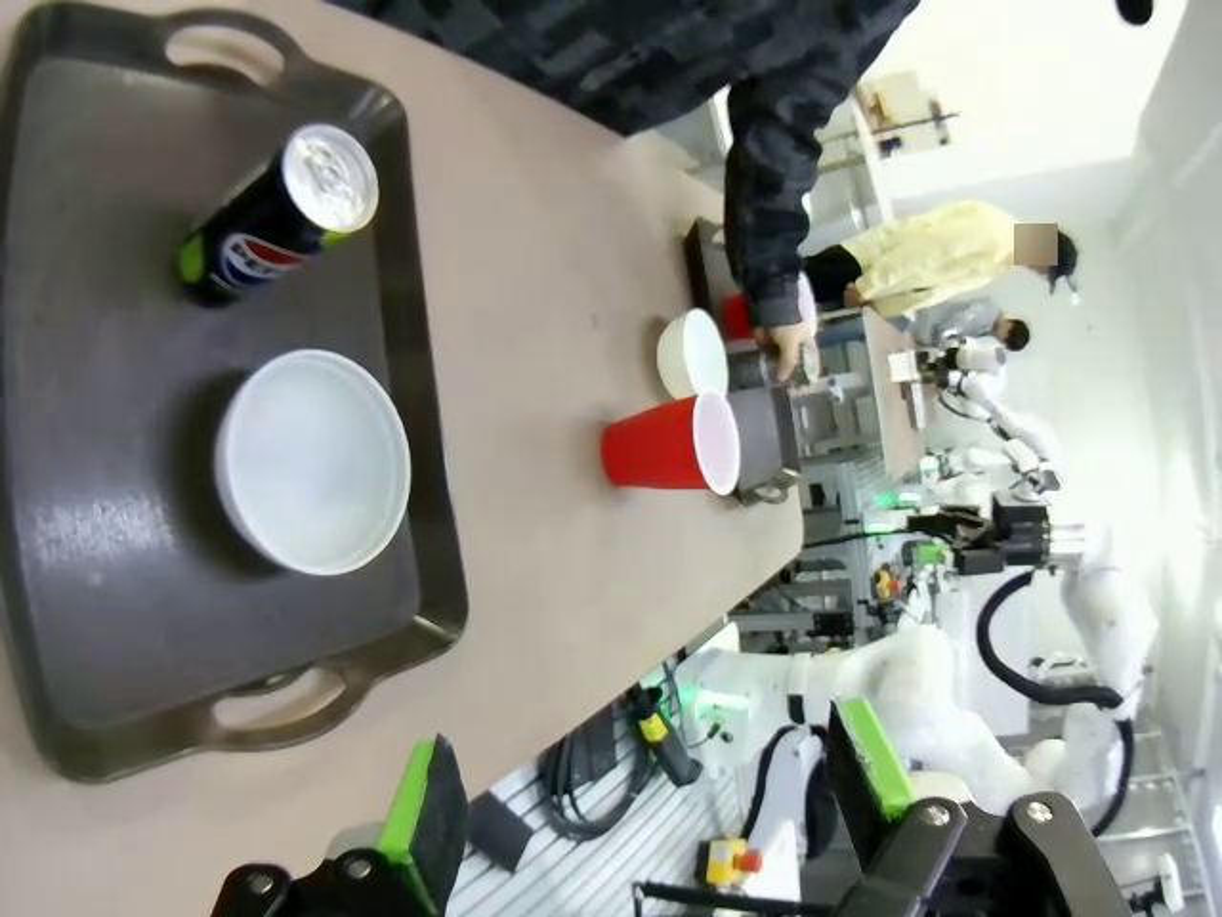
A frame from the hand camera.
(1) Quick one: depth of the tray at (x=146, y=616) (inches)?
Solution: That's 11.5 inches.
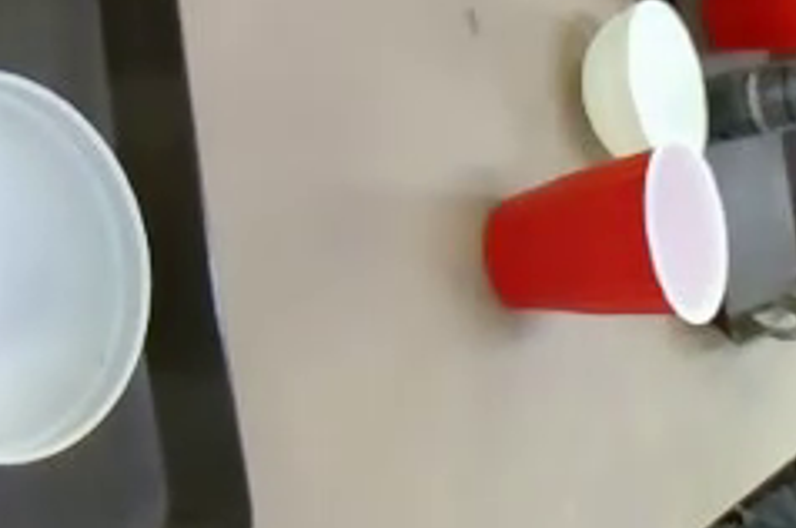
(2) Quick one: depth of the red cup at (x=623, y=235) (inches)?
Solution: That's 24.4 inches.
